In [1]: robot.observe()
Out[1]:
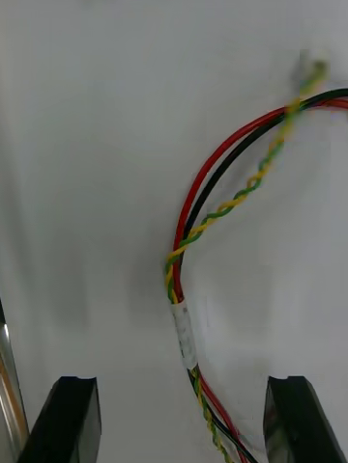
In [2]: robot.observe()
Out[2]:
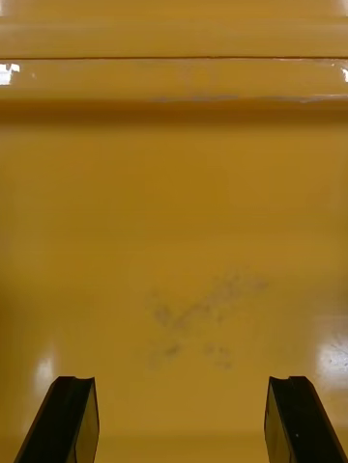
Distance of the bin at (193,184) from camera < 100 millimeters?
no
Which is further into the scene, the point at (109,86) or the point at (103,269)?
point at (103,269)
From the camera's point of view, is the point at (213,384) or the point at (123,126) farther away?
point at (213,384)
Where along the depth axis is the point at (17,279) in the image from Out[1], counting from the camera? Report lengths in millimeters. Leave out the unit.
116
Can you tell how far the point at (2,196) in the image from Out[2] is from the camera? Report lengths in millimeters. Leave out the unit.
227
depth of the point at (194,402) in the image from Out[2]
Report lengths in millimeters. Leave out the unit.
273
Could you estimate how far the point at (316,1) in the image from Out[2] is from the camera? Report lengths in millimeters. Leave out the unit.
195
